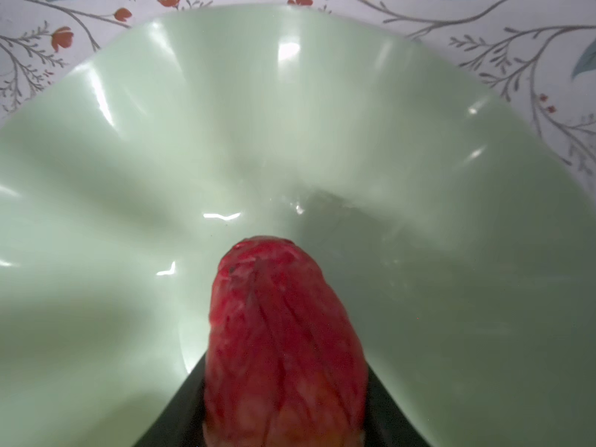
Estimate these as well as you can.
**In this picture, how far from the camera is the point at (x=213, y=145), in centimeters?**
10.5 centimeters.

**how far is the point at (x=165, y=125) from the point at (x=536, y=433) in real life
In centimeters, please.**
15.9 centimeters.

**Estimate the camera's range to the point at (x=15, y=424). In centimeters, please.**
8.9 centimeters.

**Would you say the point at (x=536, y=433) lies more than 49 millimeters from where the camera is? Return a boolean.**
True

